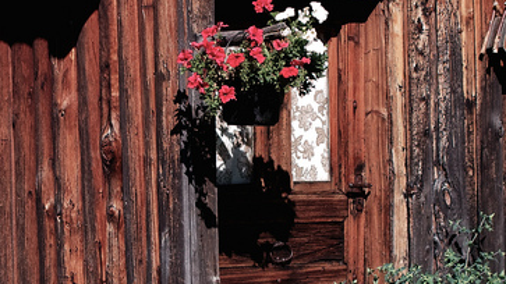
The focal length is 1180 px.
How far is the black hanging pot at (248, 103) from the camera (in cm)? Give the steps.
Edges: (221, 105), (282, 105)
Actual size ≈ 25.8 cm
Size in pixels = 282 − 221 = 61 px
Distance = focal length × actual size ÷ size in pixels = 1180 × 25.8 ÷ 61 = 499.1 cm
